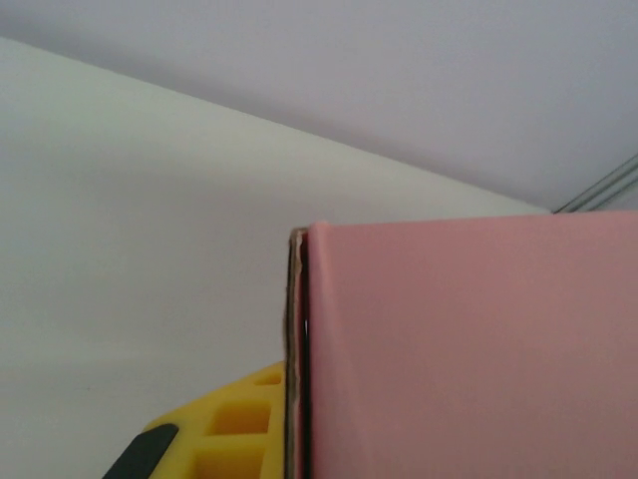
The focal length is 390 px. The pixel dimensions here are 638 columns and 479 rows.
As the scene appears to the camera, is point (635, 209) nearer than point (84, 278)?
No

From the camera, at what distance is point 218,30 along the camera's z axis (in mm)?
400

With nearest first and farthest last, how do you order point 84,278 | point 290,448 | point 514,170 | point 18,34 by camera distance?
point 290,448
point 84,278
point 18,34
point 514,170

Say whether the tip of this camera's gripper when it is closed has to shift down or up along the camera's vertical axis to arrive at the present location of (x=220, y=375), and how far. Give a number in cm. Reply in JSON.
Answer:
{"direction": "down", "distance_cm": 5.5}

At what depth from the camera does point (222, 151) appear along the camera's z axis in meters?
0.379

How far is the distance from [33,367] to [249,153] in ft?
0.852

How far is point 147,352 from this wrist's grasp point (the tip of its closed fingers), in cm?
18.7

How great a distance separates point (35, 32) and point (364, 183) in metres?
0.355

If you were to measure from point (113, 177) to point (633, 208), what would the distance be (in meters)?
0.818

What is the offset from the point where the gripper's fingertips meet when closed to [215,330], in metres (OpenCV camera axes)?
(-0.072, 0.029, 0.179)

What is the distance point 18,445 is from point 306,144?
14.31 inches

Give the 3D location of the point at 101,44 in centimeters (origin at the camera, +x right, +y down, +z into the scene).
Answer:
(-21.4, -19.4, 38.5)

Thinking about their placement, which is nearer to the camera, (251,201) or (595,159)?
(251,201)

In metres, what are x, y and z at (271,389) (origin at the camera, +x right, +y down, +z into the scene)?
(-0.009, 0.029, 0.076)

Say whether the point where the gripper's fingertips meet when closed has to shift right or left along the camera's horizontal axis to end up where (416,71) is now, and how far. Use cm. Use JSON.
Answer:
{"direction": "right", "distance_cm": 12.0}

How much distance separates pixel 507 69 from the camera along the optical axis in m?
0.490

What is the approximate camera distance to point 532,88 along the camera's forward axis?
52.0 cm

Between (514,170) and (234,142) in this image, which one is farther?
(514,170)

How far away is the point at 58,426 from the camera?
0.659 ft

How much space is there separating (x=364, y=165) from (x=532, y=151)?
32.5 centimetres

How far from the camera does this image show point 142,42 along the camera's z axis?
1.304 feet

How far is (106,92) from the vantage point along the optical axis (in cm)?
35.1

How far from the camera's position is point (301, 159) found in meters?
0.432

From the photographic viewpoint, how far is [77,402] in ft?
0.690

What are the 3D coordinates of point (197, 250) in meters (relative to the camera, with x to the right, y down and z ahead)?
(-0.091, 0.009, 0.303)

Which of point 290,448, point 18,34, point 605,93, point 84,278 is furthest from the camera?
point 605,93

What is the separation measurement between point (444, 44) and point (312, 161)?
206 millimetres
